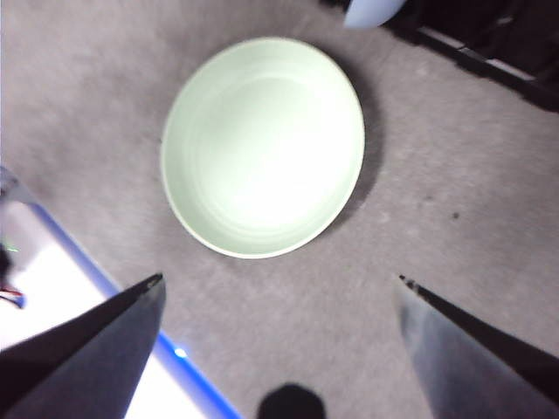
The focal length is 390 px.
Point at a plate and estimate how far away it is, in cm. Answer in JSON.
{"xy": [263, 146], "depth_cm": 37.4}
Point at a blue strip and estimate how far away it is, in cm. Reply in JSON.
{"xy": [210, 401], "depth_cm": 37.5}
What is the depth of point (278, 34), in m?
0.382
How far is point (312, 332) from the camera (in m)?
0.343
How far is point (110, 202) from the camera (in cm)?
43.6
